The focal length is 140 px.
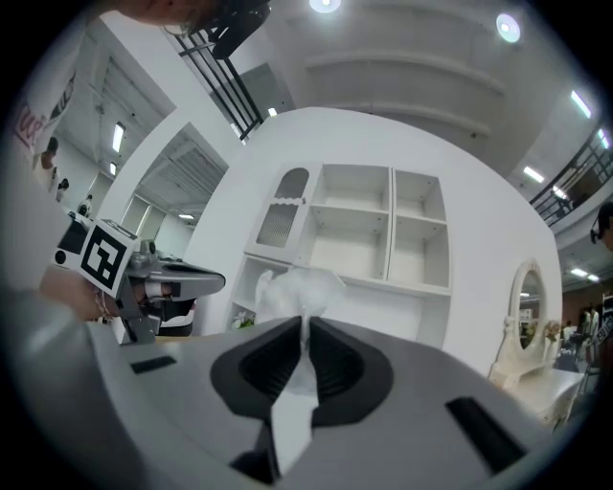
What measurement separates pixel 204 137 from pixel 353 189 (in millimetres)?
1786

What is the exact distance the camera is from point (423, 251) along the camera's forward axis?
70.9 centimetres

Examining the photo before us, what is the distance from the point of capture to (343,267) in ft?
2.69

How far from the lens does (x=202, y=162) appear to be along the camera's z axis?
1.95 meters

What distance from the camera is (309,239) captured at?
2.623 ft

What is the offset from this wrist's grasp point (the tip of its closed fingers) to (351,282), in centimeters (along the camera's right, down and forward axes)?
(22.8, 13.8, 59.6)

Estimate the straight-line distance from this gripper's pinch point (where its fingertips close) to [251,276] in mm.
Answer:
751

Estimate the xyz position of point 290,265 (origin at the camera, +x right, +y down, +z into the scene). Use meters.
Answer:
(-0.076, 0.092, 0.644)

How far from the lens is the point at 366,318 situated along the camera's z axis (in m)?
0.69

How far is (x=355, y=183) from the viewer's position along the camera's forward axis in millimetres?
884

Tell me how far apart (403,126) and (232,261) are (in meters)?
2.18

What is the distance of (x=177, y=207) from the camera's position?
4137mm

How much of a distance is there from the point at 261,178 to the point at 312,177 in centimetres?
76.3

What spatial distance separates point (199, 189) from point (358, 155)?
3551mm

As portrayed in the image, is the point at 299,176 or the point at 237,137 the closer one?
the point at 299,176

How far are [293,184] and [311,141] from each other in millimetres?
925

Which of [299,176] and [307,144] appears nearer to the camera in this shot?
[299,176]

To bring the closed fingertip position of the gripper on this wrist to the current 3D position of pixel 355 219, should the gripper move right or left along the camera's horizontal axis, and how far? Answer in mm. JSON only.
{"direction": "right", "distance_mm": 263}

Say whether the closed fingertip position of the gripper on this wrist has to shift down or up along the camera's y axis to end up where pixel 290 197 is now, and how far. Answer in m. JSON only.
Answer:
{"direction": "up", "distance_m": 0.317}

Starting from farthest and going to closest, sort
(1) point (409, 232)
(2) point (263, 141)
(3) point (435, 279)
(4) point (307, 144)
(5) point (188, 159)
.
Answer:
(5) point (188, 159) > (2) point (263, 141) > (4) point (307, 144) > (1) point (409, 232) > (3) point (435, 279)

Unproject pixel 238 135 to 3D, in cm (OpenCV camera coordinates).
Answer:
(-107.3, -172.4, 181.1)

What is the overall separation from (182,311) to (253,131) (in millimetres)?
2882

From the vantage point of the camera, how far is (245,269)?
2.392 ft

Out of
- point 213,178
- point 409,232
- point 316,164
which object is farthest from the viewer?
point 213,178

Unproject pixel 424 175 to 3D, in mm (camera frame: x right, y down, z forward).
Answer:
(647, -385, 620)

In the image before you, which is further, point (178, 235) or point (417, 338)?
point (178, 235)

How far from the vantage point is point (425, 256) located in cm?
68.7
